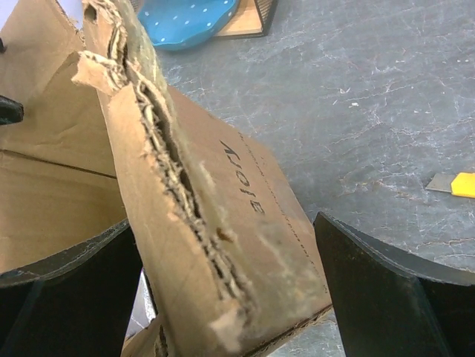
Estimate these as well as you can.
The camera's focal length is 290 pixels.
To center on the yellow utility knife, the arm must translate right.
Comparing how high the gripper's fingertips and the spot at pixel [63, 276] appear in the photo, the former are higher.
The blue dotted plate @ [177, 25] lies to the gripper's left.
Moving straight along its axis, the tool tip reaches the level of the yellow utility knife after 8.6 centimeters.
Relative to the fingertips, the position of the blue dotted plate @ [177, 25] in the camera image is higher.
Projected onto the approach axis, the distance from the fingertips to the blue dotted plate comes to 43.2 centimeters.
